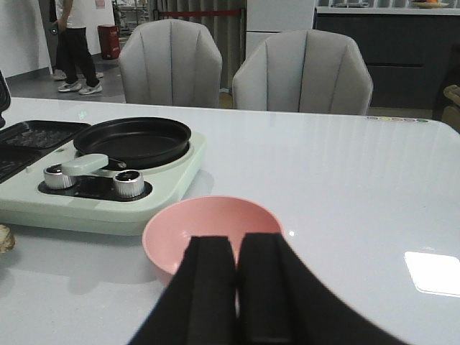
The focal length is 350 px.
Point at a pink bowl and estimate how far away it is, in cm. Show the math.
Location: (231, 217)
Edge pixels: (146, 252), (266, 209)
Apparent span = sqrt((266 - 146)^2 + (252 - 209)^2) = 127 px
True span ≈ 13.0 cm
Distance = focal length * true span / apparent span = 350 * 13.0 / 127 = 35.8 cm
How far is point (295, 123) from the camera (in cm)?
80.9
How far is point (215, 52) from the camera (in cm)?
166.5
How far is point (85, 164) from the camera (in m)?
0.377
